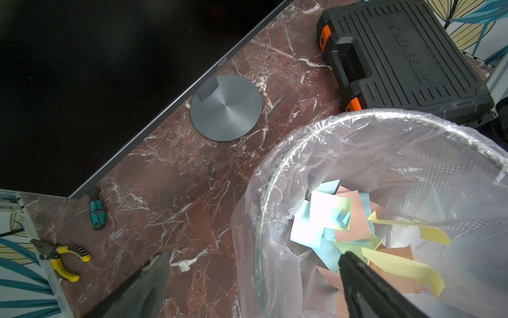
Along the line the hand is pointing, how far ahead of the fingertips does the blue sticky note at (305, 231) lie? No need to be exact.
Answer: 15 cm
Along the line the hand is pointing, how far ahead of the fingertips does the pink sticky note at (358, 232) lie? No need to be exact.
Answer: 13 cm
Do I correct left or right to get aligned with the blue sticky note at (305, 231)?
Answer: right
Does reaching the pink sticky note at (358, 232) mean moving the hand left or right?
Answer: right
